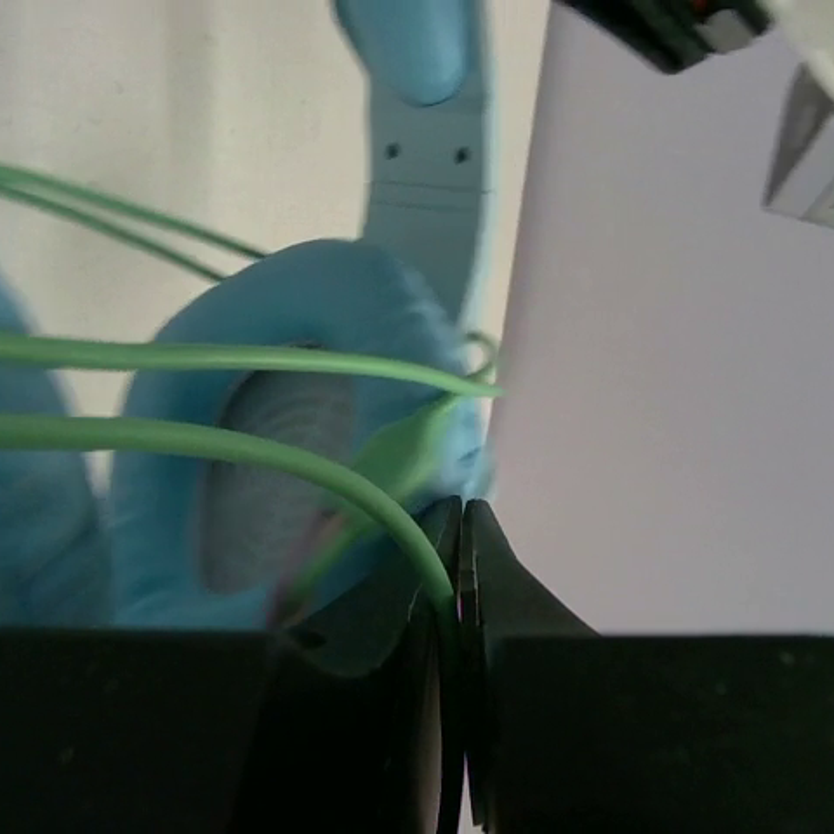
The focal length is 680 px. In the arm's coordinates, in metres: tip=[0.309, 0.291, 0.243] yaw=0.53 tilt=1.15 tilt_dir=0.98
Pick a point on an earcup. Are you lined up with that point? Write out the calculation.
Earcup: at (343, 296)
Where the gripper would land, going straight down: left of the image
Error right in the image ≈ 0.012 m
Error up in the image ≈ 0.038 m
Image right, in the arm's axes = (cos(yaw), sin(yaw)) = (cos(0.53), sin(0.53)) = (0.863, 0.506)
Image up, in the arm's axes = (-sin(yaw), cos(yaw)) = (-0.506, 0.863)
Move = error right × image right + error up × image up = 0.012 × (0.863, 0.506) + 0.038 × (-0.506, 0.863) = (-0.009, 0.039) m
New position = tip + move = (0.309, 0.291) + (-0.009, 0.039) = (0.300, 0.330) m
Distance to move = √((-0.009)² + 0.039²) = 0.040 m
Lined up (within 0.02 m)? 0.040 ≥ 0.02, so no
